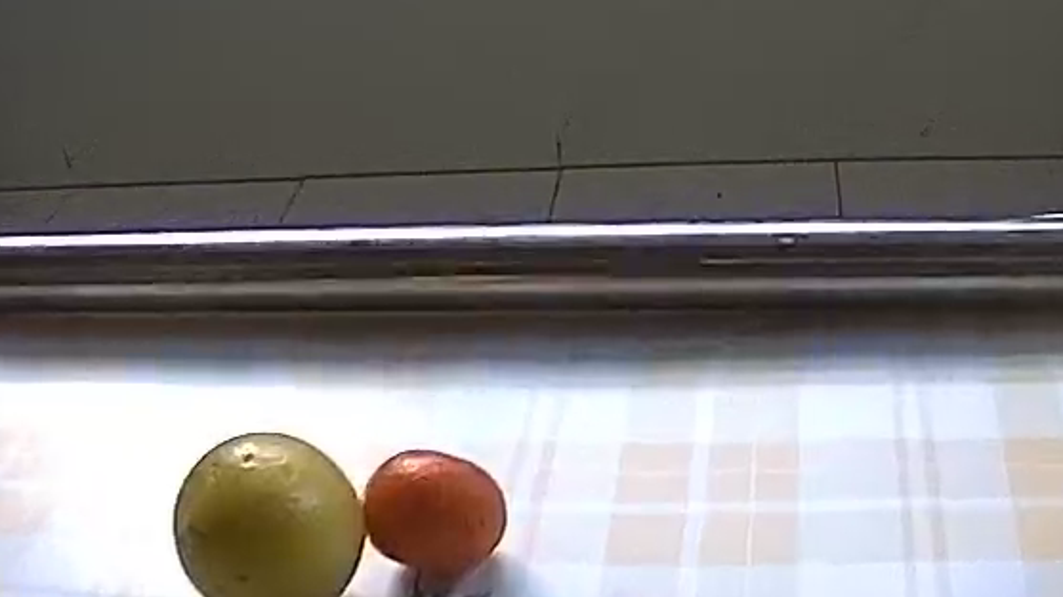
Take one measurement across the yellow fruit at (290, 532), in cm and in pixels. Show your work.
True size ≈ 4.5 cm
Edge pixels: (178, 500), (359, 553)
Size in pixels = √((359 − 178)² + (553 − 500)²) = 189 px
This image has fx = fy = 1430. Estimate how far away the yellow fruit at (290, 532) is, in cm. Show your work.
Distance = focal length × true size / size in pixels = 1430 × 4.5 / 189 = 34.0 cm
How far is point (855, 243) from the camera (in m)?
0.418
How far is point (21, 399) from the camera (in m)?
0.457
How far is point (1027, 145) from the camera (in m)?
1.403
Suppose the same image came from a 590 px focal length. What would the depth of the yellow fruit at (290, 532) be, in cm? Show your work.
Distance = focal length × true size / size in pixels = 590 × 4.5 / 189 = 14.0 cm
